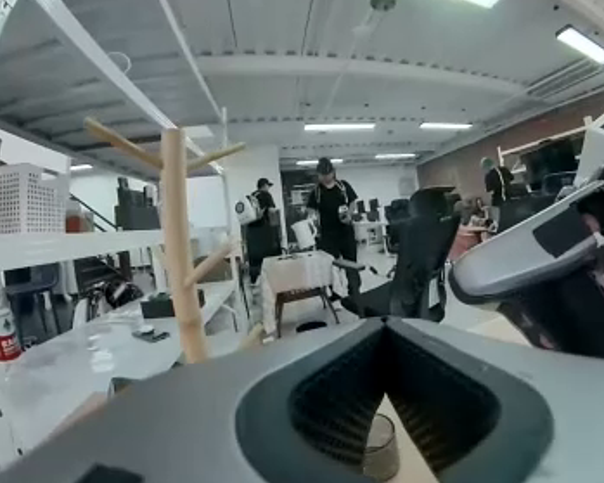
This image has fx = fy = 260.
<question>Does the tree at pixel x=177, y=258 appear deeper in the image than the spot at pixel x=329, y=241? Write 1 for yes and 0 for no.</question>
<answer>0</answer>
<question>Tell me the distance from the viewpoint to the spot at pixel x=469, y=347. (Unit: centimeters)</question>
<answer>7.3 centimeters</answer>
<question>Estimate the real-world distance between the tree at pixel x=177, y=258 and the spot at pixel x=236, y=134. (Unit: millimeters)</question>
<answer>4909 millimeters</answer>
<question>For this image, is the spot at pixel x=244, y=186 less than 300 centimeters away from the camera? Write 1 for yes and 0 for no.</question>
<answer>0</answer>
